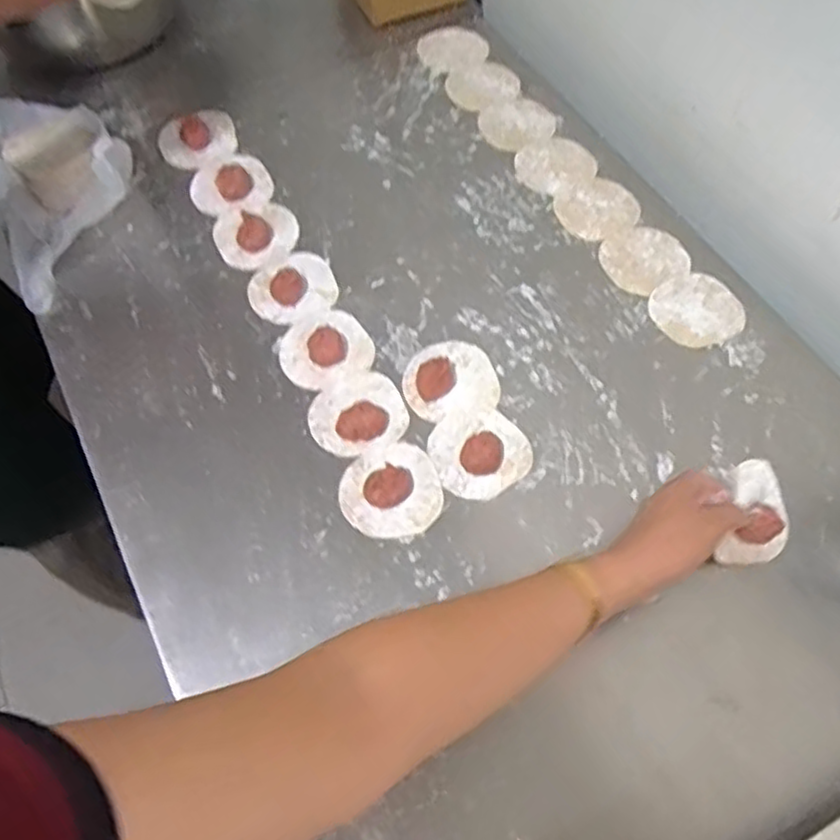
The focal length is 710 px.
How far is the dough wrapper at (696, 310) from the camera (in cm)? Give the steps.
Endpoints: (648, 312), (745, 312)
True span ≈ 9.2 cm
Apparent span = 745 − 648 = 97 px
Distance = focal length × true span ÷ apparent span = 710 × 9.2 ÷ 97 = 67.3 cm
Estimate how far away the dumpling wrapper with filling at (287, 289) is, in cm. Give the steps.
Endpoints: (250, 306), (333, 272)
True span ≈ 8.5 cm
Apparent span = √((333 − 250)² + (306 − 272)²) = 90 px
Distance = focal length × true span ÷ apparent span = 710 × 8.5 ÷ 90 = 67.1 cm
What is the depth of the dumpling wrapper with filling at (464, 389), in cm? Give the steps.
Endpoints: (402, 391), (494, 369)
True span ≈ 8.4 cm
Apparent span = √((494 − 402)² + (391 − 369)²) = 95 px
Distance = focal length × true span ÷ apparent span = 710 × 8.4 ÷ 95 = 62.8 cm
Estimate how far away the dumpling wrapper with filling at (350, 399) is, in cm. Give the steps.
Endpoints: (310, 434), (403, 399)
True span ≈ 8.5 cm
Apparent span = √((403 − 310)² + (434 − 399)²) = 99 px
Distance = focal length × true span ÷ apparent span = 710 × 8.5 ÷ 99 = 61.0 cm
